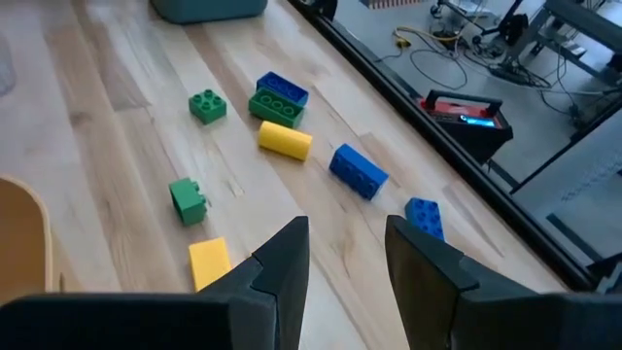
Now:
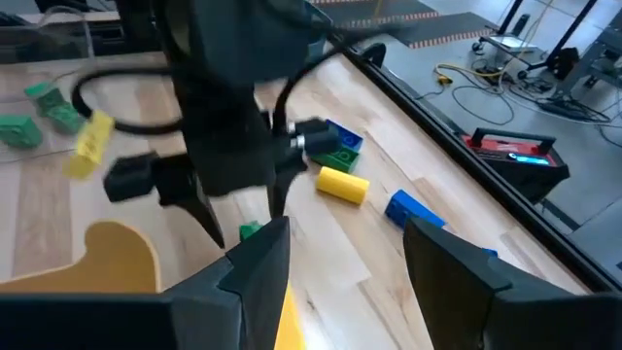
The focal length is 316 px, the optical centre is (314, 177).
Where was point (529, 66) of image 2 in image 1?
[483, 31]
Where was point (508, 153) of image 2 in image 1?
[459, 115]
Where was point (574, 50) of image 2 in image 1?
[525, 16]
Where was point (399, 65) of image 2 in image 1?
[359, 26]
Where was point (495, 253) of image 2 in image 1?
[436, 206]
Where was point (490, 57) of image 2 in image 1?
[447, 21]
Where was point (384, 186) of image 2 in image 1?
[329, 141]
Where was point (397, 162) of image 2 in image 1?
[345, 118]
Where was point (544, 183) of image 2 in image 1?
[490, 144]
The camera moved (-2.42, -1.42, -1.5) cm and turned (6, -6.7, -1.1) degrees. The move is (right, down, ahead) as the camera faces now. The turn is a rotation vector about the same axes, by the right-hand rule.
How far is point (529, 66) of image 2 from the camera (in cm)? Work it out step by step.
Match in image 1: (483, 31)
Lens distortion: small
Corrected for the turn = (483, 31) rotated by (-6, 6.7, 1.1) degrees = (528, 64)
Parallax in y = 64 - 66 = -2 px, too small to triangulate
Depth ≈ 288.9 cm
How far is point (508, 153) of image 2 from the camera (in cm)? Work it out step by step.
Match in image 1: (459, 115)
Lens distortion: small
Corrected for the turn = (459, 115) rotated by (-6, 6.7, 1.1) degrees = (505, 149)
Parallax in y = 149 - 153 = -4 px, too small to triangulate
Depth ≈ 130.9 cm
